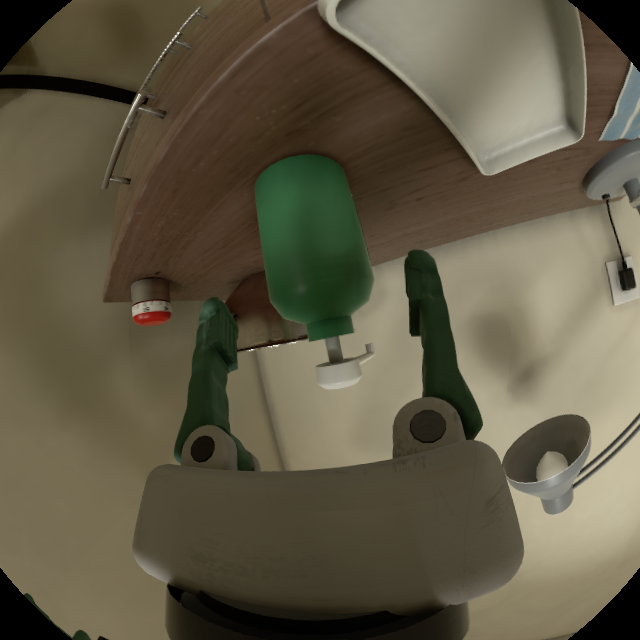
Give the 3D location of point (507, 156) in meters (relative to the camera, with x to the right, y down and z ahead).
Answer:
(0.159, -0.138, 0.129)

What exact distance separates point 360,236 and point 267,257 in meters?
0.062

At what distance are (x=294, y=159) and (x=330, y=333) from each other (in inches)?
4.69

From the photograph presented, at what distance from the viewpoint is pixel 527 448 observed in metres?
0.240

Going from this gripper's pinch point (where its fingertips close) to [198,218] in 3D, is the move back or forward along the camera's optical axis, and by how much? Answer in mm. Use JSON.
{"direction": "forward", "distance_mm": 55}

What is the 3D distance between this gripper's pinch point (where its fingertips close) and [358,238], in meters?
0.047

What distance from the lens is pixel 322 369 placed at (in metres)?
0.154

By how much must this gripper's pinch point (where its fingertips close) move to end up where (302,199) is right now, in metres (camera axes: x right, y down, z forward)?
(-0.007, -0.058, 0.001)

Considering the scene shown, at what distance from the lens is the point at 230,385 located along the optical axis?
652 mm

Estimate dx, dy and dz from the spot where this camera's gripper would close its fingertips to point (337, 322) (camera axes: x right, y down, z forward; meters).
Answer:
(0.014, 0.017, 0.017)

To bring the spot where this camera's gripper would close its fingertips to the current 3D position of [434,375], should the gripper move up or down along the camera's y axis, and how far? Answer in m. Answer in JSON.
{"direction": "down", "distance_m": 0.031}

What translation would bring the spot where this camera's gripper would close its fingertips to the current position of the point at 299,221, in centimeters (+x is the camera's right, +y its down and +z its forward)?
(-0.9, -4.3, 0.0)

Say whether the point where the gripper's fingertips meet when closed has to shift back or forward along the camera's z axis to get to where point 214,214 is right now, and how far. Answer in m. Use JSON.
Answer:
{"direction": "forward", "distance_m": 0.057}

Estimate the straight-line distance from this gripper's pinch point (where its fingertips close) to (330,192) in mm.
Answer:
67

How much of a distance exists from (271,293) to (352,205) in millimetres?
81

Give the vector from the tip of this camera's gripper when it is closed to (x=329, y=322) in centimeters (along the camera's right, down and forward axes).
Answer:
(0.9, 1.7, 1.6)

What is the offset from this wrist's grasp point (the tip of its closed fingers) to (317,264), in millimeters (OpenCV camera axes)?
(2, -16, -2)

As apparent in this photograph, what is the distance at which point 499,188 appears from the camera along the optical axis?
0.669 feet

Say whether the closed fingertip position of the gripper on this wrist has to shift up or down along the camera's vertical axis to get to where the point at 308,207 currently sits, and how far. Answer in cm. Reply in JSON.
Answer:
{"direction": "up", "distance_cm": 5.2}

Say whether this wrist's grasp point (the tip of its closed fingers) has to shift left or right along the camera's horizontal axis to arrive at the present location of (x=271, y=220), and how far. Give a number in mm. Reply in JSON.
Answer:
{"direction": "left", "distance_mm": 27}
